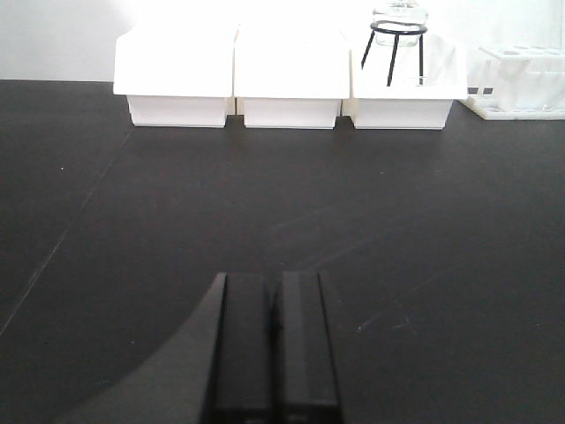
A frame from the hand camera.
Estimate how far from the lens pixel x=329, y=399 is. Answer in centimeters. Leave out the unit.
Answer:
7.1
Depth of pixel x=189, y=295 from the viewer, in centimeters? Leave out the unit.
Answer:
33.0
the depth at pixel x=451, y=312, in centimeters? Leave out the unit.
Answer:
32.2
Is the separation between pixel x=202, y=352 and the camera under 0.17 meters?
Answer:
Yes.
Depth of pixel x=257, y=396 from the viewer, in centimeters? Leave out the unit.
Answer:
7.3
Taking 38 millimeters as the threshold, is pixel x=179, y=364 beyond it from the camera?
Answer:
Yes.
